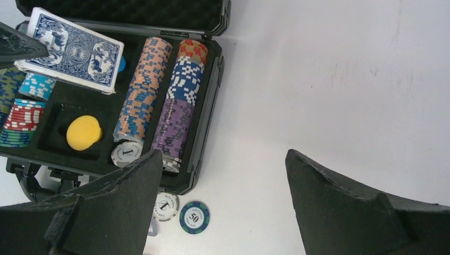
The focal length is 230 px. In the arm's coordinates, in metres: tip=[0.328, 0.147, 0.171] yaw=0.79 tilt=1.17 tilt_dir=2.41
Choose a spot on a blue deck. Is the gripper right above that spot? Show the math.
Blue deck: at (71, 50)
Where the gripper would land: (238, 174)
Gap right in the picture ≈ -0.176 m
Gap up in the picture ≈ 0.125 m
Picture right, in the arm's axes = (cos(yaw), sin(yaw)) = (cos(0.79), sin(0.79)) = (0.704, 0.710)
Picture up, in the arm's axes = (-sin(yaw), cos(yaw)) = (-0.710, 0.704)
Move = gap right * picture right + gap up * picture up = -0.176 * (0.704, 0.710) + 0.125 * (-0.710, 0.704) = (-0.213, -0.037) m
Goal = tip + move = (0.328, 0.147) + (-0.213, -0.037) = (0.115, 0.110) m
Length of the move = sqrt((-0.213)^2 + (-0.037)^2) = 0.216 m
Lined up (within 0.02 m)? 0.216 >= 0.02, so no
